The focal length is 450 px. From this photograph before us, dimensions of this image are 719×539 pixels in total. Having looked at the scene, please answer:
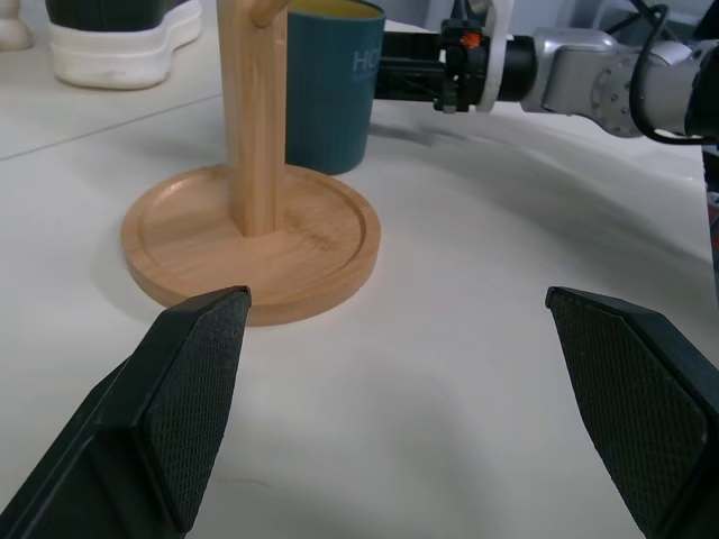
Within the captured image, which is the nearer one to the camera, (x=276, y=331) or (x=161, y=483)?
(x=161, y=483)

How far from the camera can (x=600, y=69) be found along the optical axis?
0.325m

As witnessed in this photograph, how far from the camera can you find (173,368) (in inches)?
2.58

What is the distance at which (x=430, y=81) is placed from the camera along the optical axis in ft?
1.110

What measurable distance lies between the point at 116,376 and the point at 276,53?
0.151 m

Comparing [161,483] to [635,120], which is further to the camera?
[635,120]

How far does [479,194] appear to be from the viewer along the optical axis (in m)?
0.330

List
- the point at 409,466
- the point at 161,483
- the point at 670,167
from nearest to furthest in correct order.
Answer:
the point at 161,483
the point at 409,466
the point at 670,167

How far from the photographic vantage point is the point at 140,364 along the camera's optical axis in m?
0.066

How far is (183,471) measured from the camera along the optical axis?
0.219ft

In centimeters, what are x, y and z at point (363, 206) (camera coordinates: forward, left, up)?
(26.2, -0.2, 3.8)

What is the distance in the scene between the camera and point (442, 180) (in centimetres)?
34.0

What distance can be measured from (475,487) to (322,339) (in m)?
0.088

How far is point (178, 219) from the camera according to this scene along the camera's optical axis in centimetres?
24.0

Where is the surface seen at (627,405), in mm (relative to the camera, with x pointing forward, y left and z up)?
(73, -44, -22)

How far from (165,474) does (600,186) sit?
39.6 cm

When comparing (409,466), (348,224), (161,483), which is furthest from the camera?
(348,224)

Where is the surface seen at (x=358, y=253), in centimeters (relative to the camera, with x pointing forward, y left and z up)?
(22.9, 0.0, 0.9)

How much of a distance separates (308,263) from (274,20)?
109 millimetres

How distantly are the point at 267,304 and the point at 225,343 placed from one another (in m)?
0.112

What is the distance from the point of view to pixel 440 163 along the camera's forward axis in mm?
362

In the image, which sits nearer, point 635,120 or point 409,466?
point 409,466

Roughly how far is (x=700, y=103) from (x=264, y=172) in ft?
0.913
